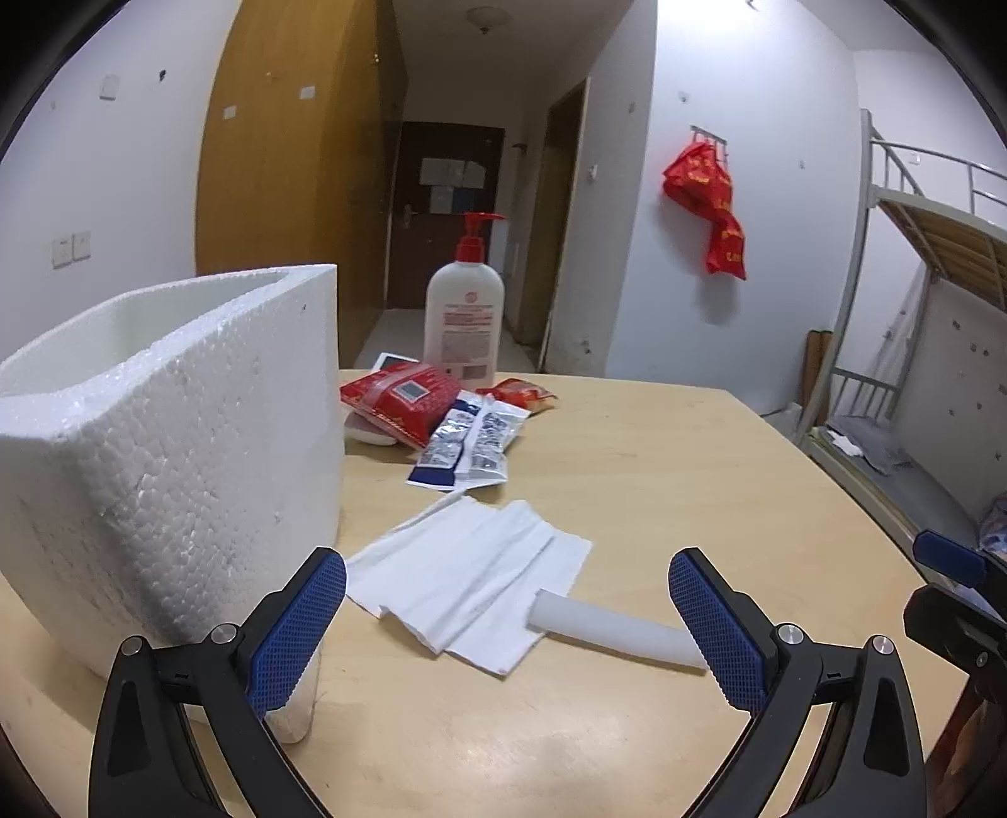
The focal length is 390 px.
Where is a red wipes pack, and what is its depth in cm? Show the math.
Position in the image: (403, 399)
Edges: (369, 374), (442, 419)
Size in pixels = √((442 − 369)² + (419 − 374)²) = 86 px
True size ≈ 7.3 cm
Depth = focal length × true size / size in pixels = 390 × 7.3 / 86 = 33.1 cm
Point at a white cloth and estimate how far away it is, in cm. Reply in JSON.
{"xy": [463, 572], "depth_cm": 20.4}
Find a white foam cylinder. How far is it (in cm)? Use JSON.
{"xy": [557, 615], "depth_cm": 19.0}
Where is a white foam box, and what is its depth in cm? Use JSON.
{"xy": [173, 427], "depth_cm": 6.0}
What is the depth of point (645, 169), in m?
1.216
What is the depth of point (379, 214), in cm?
272.6
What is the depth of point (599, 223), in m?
1.657
